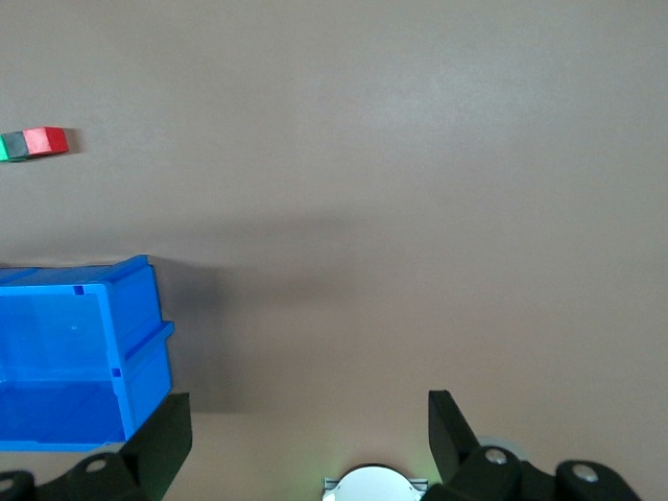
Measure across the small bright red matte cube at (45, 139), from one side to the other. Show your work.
Actual span: about 3.7 cm
Edge pixels: (44, 126), (47, 153)
Span in pixels = sqrt((47 - 44)^2 + (153 - 126)^2) = 27 px
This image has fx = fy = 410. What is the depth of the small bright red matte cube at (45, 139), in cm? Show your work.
Distance = focal length * actual span / span in pixels = 410 * 3.7 / 27 = 56.2 cm
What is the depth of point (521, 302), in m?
0.613
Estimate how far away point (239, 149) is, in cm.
59.4
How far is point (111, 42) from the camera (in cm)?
57.1
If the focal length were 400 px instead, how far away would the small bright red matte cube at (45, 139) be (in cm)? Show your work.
Distance = focal length * actual span / span in pixels = 400 * 3.7 / 27 = 54.8 cm
